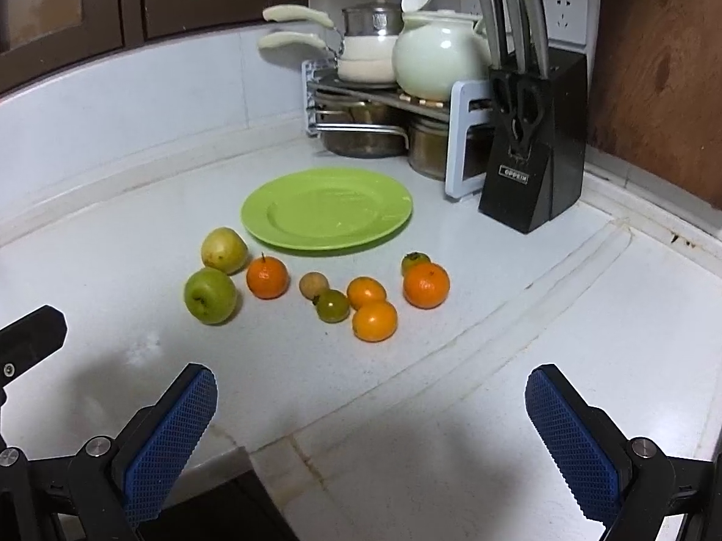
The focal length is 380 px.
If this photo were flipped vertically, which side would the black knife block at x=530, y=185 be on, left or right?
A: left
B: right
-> B: right
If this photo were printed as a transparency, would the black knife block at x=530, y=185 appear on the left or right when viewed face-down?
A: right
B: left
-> B: left
